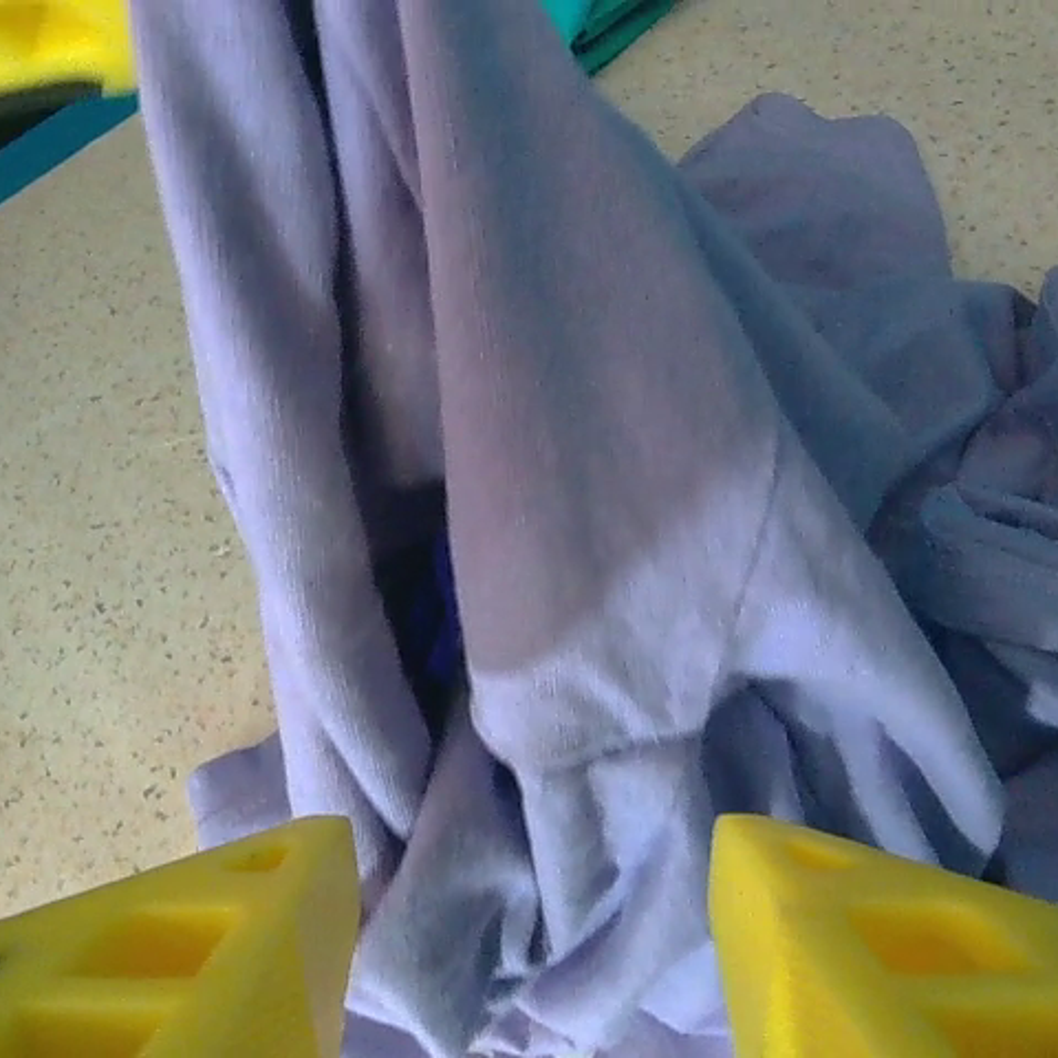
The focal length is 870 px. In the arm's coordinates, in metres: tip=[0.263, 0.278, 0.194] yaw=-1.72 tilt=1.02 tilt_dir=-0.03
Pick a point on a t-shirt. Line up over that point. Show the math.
T-shirt: pixel (571, 463)
Spot straight below the gripper: (654, 983)
Gap right in the image ≈ 0.009 m (measured in the arm's xy plane; from this camera angle, the point appears left of the landing spot)
Gap up in the image ≈ 0.037 m
Image right, in the arm's axes = (cos(yaw), sin(yaw)) = (cos(-1.72), sin(-1.72)) = (-0.149, -0.989)
Image up, in the arm's axes = (-sin(yaw), cos(yaw)) = (0.989, -0.149)
Move = gap right * image right + gap up * image up = 0.009 * (-0.149, -0.989) + 0.037 * (0.989, -0.149) = (0.035, -0.014) m
Goal = tip + move = (0.263, 0.278) + (0.035, -0.014) = (0.298, 0.264) m
Distance to move = sqrt(0.035^2 + (-0.014)^2) = 0.038 m
Already lined up (within 0.02 m)? 0.038 >= 0.02, so no
